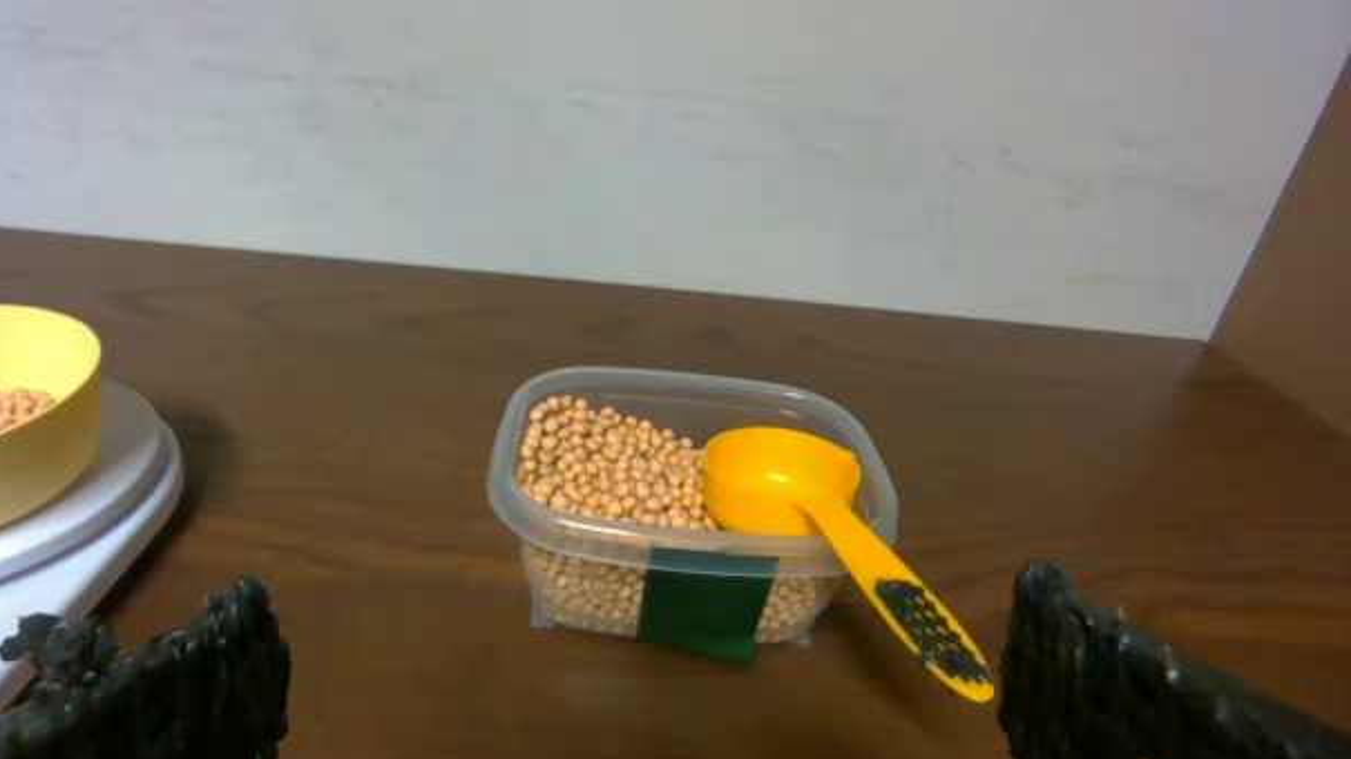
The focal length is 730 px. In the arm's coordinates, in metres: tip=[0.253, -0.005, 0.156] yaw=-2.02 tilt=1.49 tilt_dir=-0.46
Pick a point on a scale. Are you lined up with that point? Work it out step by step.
Scale: at (43, 565)
Going straight down, the gripper lands: below the picture
Error right in the picture ~ -0.213 m
Error up in the picture ~ 0.139 m
Picture right, in the arm's axes = (cos(yaw), sin(yaw)) = (cos(-2.02), sin(-2.02)) = (-0.434, -0.901)
Picture up, in the arm's axes = (-sin(yaw), cos(yaw)) = (0.901, -0.434)
Move = error right * picture right + error up * picture up = -0.213 * (-0.434, -0.901) + 0.139 * (0.901, -0.434) = (0.218, 0.132) m
Target = tip + move = (0.253, -0.005) + (0.218, 0.132) = (0.471, 0.127) m
Length of the move = sqrt(0.218**2 + 0.132**2) = 0.255 m
Lined up (within 0.02 m)? 0.255 >= 0.02, so no
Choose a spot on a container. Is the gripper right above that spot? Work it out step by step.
Container: at (588, 554)
Going straight down, the gripper lands: below the picture
Error right in the picture ~ -0.007 m
Error up in the picture ~ 0.130 m
Picture right, in the arm's axes = (cos(yaw), sin(yaw)) = (cos(-2.02), sin(-2.02)) = (-0.434, -0.901)
Picture up, in the arm's axes = (-sin(yaw), cos(yaw)) = (0.901, -0.434)
Move = error right * picture right + error up * picture up = -0.007 * (-0.434, -0.901) + 0.130 * (0.901, -0.434) = (0.120, -0.050) m
Target = tip + move = (0.253, -0.005) + (0.120, -0.050) = (0.373, -0.055) m
Length of the move = sqrt(0.120**2 + (-0.050)**2) = 0.130 m
Lined up (within 0.02 m)? 0.130 >= 0.02, so no
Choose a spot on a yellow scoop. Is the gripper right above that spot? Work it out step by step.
Yellow scoop: at (782, 478)
Going straight down, the gripper lands: below the picture
Error right in the picture ~ 0.070 m
Error up in the picture ~ 0.179 m
Picture right, in the arm's axes = (cos(yaw), sin(yaw)) = (cos(-2.02), sin(-2.02)) = (-0.434, -0.901)
Picture up, in the arm's axes = (-sin(yaw), cos(yaw)) = (0.901, -0.434)
Move = error right * picture right + error up * picture up = 0.070 * (-0.434, -0.901) + 0.179 * (0.901, -0.434) = (0.131, -0.141) m
Target = tip + move = (0.253, -0.005) + (0.131, -0.141) = (0.384, -0.146) m
Length of the move = sqrt(0.131**2 + (-0.141)**2) = 0.192 m
Lined up (within 0.02 m)? 0.192 >= 0.02, so no
